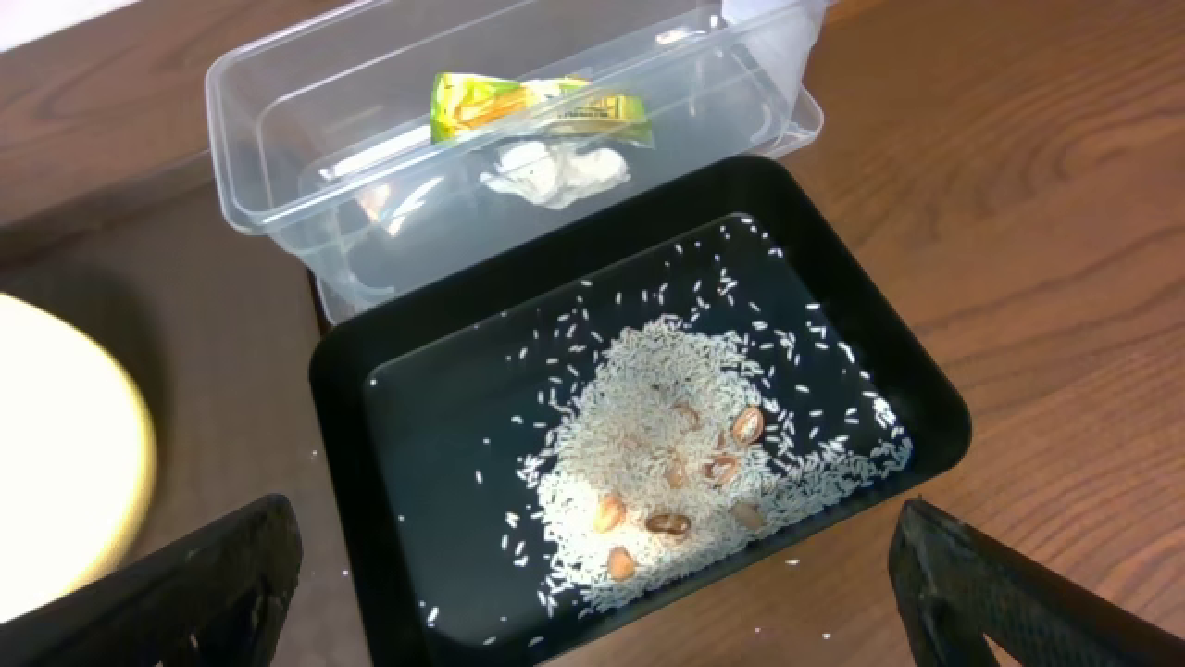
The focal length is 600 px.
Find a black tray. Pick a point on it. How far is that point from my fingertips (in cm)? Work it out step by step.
Where the fingertips would meet: pixel (585, 551), depth ≈ 9.5 cm
Black tray: pixel (410, 423), depth ≈ 32.0 cm
Forward = object depth - fingertip depth = 32.0 - 9.5 = 22.5 cm
Right of the fingertips ≈ -9.4 cm
Down from the fingertips ≈ 1.4 cm
Total distance = √(forward² + right² + down²) = √(22.5² + (-9.4)² + 1.4²) = 24.4 cm
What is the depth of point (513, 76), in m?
0.397
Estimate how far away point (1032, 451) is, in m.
0.274
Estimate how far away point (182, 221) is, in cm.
40.5
